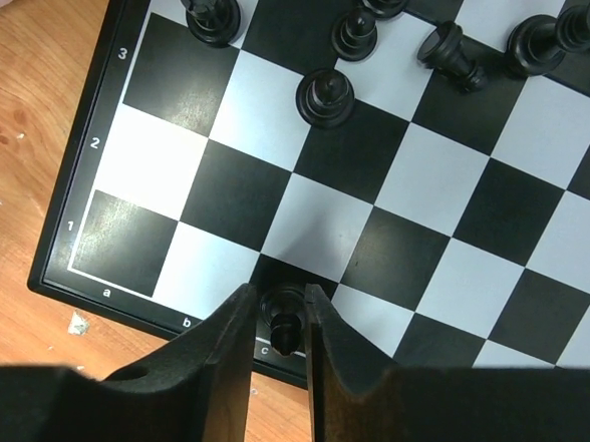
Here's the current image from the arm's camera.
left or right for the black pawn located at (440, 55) Right.
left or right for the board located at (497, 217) Right.
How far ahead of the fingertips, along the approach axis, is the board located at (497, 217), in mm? 27 mm.
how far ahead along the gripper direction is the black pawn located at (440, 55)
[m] 0.049 m.
